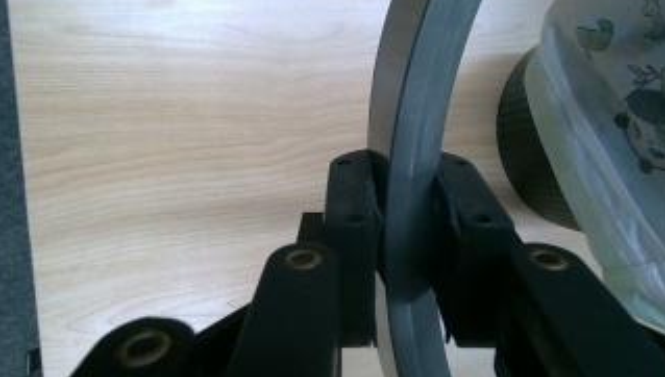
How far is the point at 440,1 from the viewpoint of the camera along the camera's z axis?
0.083 meters

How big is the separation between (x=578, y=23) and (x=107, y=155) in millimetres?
342

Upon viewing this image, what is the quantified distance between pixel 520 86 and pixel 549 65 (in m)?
0.102

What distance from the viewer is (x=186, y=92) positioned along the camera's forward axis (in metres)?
0.362

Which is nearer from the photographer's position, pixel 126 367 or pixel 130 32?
pixel 126 367

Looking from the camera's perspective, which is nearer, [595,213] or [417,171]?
[417,171]

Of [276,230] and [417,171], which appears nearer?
[417,171]

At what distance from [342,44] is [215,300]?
0.239 meters

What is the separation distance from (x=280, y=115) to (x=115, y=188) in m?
0.139

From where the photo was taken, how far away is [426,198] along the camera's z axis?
94 millimetres

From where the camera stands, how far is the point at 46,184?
34.5 centimetres

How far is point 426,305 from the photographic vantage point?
0.316 ft

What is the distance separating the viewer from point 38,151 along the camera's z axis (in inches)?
13.51

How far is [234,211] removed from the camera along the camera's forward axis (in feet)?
1.224

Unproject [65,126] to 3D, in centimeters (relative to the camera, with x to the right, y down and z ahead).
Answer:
(-20.1, -4.8, 34.6)

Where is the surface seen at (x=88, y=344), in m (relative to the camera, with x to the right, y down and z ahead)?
(-0.186, 0.119, 0.357)

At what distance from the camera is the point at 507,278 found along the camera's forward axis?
7.4 centimetres
